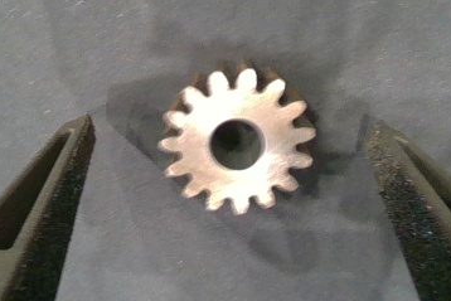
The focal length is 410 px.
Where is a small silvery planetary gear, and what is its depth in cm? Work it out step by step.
Pixel: (237, 140)
Edge pixels: (179, 154), (309, 123)
Size in the image = sqrt((309 - 179)**2 + (154 - 123)**2) = 134 px
Real size ~ 3.8 cm
Depth = focal length * real size / size in the image = 410 * 3.8 / 134 = 11.6 cm
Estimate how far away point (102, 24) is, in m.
0.129
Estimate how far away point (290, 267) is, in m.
0.157
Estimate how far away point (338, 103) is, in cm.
13.4
